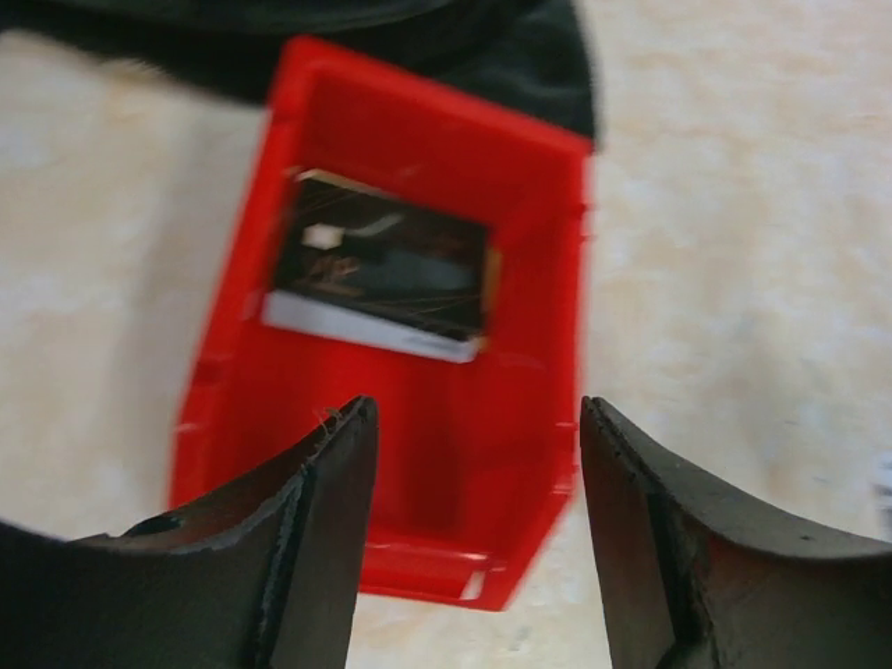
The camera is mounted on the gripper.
- Does shifting the gripper leftward increase its distance from the dark card? True or false?
- False
- On which side of the gripper does the red box seen at x=421, y=460 appear in the picture, right or left?
- Left
- In the image, does the red box seen at x=421, y=460 appear up or down from the dark card?
- Down
